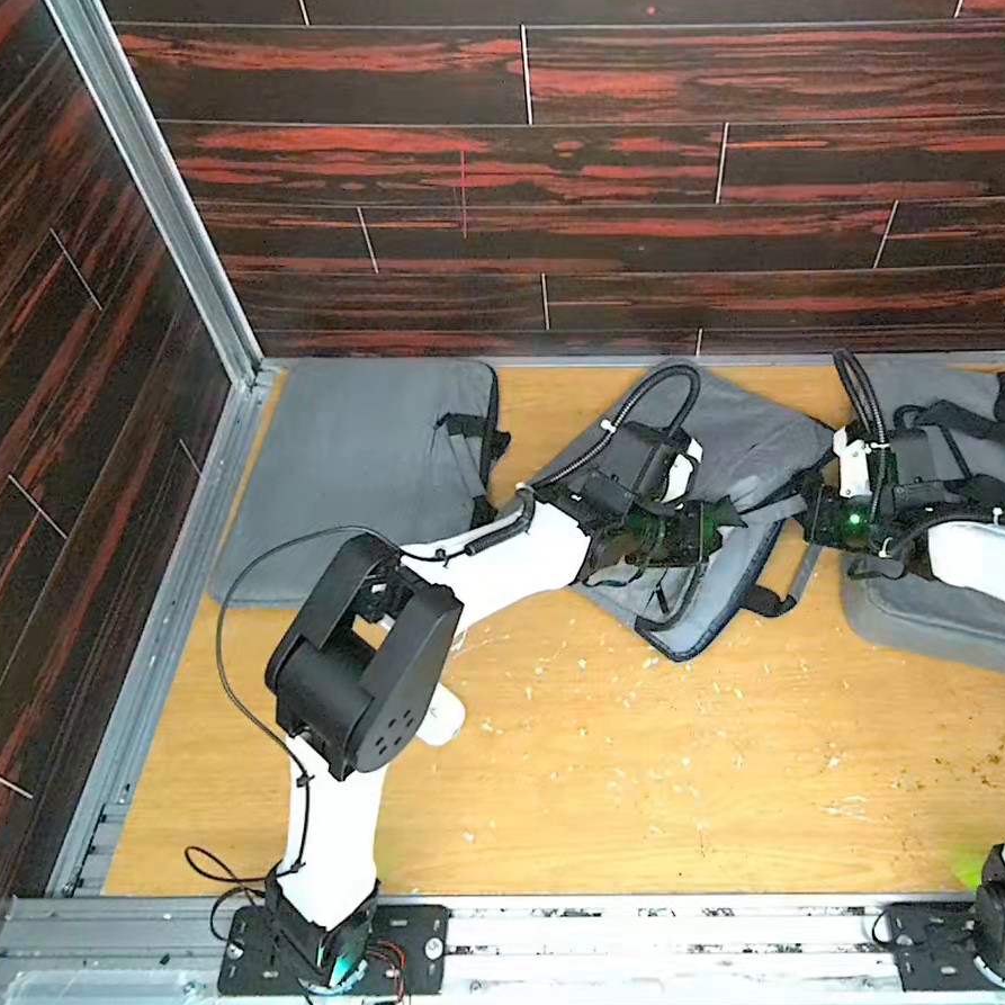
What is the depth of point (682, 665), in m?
0.912
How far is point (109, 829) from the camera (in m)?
0.842
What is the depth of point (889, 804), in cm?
82.9
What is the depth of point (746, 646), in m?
0.943
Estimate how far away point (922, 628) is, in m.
0.893
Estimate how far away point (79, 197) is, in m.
0.874
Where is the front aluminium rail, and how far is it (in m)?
(534, 970), 0.749 m
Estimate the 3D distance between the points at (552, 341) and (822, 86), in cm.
49.8
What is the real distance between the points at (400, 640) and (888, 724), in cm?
60.2
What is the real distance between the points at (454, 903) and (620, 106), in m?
0.841
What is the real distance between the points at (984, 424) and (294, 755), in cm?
90.4
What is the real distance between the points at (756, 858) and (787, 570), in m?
0.321
